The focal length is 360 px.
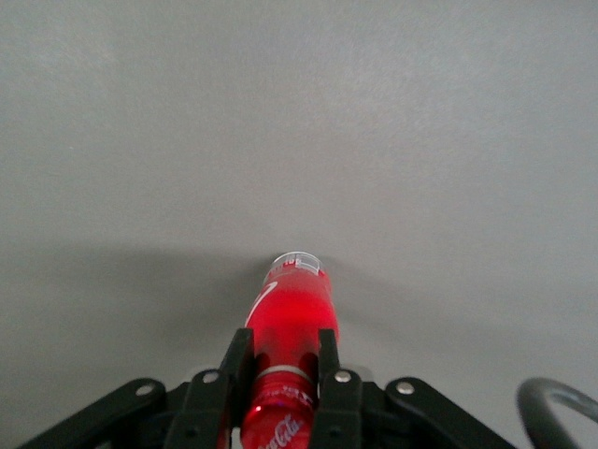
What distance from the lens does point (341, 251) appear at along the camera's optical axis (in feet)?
1.068

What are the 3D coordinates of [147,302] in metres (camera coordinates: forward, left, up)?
(0.325, 0.142, -0.070)

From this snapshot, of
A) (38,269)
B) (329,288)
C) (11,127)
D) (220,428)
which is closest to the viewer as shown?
(220,428)

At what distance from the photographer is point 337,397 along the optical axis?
0.319 feet

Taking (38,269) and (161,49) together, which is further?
(38,269)

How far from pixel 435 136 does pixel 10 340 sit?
0.425 m

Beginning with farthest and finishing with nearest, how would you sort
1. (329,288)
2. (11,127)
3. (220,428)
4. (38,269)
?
(38,269) → (11,127) → (329,288) → (220,428)

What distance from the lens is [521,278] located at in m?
0.338

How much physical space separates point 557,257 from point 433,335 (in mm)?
138

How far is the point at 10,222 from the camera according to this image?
308 mm

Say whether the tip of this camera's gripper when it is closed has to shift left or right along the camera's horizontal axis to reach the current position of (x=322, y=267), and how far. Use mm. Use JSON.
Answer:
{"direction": "right", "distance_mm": 26}

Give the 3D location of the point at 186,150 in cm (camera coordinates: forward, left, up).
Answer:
(30.5, 9.9, 6.4)

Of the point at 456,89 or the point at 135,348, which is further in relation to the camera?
the point at 135,348

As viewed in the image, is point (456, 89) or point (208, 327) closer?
point (456, 89)

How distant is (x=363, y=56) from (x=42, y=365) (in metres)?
0.400

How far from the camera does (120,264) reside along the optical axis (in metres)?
0.318

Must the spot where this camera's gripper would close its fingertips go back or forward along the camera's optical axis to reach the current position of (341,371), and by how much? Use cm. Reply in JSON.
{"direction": "back", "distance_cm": 4.4}

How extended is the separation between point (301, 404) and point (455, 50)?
307 mm

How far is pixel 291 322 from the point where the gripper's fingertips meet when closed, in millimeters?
13

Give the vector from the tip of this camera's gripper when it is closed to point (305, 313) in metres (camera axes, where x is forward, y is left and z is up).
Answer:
(0.016, -0.011, 0.011)

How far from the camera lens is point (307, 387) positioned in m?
0.123

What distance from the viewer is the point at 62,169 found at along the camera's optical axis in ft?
0.994

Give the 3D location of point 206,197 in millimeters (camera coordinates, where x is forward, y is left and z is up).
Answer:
(312, 83, 24)

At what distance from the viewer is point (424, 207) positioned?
32.3 centimetres

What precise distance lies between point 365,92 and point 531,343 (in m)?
0.290

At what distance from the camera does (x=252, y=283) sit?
1.071ft

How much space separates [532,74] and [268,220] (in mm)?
261
